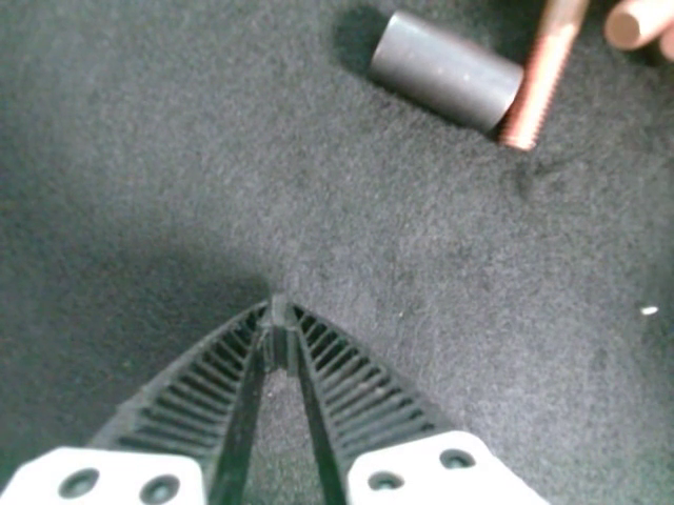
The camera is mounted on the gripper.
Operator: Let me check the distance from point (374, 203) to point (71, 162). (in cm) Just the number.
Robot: 9
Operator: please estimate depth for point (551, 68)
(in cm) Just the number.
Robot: 13
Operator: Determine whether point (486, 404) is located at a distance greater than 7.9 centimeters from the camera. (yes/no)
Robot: yes
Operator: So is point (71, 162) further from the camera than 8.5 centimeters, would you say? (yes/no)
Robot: yes
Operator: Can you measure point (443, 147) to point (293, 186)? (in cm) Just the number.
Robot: 5
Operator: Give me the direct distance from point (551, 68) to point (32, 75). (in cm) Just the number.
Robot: 15
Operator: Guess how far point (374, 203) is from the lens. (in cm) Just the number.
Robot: 14
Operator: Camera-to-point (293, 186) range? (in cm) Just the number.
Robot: 14
